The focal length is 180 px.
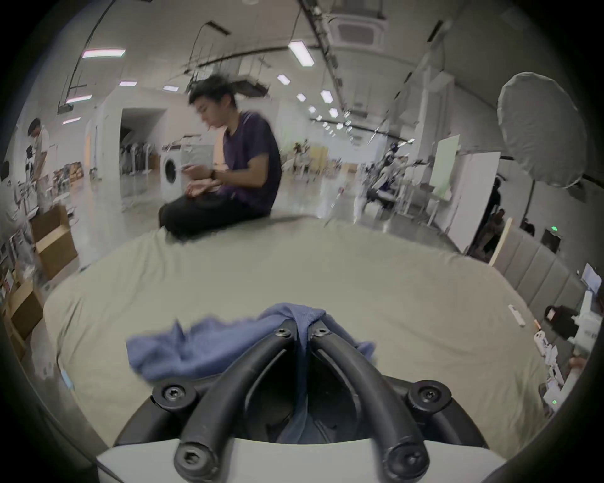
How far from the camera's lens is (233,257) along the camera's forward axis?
525mm

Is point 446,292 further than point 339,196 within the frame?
No

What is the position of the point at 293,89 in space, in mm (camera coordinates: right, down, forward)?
(-328, -6141, 5502)

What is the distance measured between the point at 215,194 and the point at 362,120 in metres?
7.30

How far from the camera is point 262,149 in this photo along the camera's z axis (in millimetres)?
662

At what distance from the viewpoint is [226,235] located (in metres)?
0.65

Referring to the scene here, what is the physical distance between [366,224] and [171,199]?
283.2 centimetres

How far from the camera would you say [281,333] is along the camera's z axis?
85 millimetres

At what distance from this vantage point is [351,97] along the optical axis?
5313mm

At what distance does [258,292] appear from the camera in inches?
16.36

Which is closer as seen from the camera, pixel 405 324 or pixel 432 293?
pixel 405 324

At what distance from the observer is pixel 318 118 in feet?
19.34

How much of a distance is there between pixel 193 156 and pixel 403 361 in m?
2.59

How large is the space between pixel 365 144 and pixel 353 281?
23.348ft

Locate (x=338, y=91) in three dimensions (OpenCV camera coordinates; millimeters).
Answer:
(1436, -5892, 5272)

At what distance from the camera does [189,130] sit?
497.3 centimetres

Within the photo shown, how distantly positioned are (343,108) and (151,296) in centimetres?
775.3

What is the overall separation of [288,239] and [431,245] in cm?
266.1

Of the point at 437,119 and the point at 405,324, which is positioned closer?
the point at 405,324

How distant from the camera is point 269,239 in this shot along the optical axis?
0.67 meters

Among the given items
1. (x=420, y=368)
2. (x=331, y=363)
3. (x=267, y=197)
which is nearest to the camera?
(x=331, y=363)

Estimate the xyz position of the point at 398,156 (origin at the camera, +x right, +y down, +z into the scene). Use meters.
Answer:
(2.154, -1.922, 3.364)

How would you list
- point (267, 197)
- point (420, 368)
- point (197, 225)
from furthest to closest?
1. point (267, 197)
2. point (197, 225)
3. point (420, 368)
